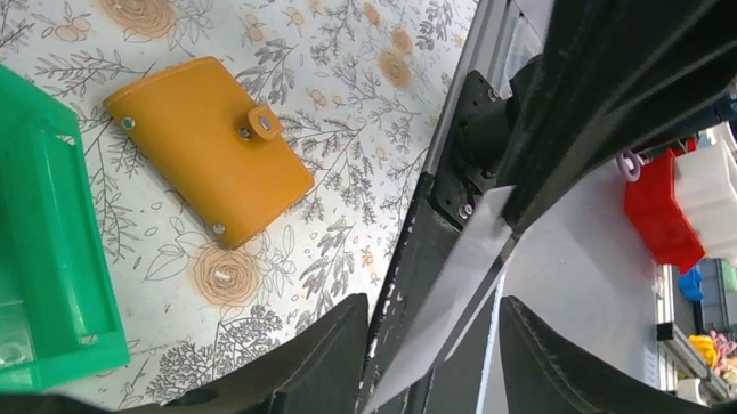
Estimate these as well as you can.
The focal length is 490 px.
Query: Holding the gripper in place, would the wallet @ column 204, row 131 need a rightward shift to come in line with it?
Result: Yes.
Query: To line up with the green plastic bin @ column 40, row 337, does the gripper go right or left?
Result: Left.
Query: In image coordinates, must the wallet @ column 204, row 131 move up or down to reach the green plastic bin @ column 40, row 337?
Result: Down.
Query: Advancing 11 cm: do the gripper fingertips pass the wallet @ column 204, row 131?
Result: No.
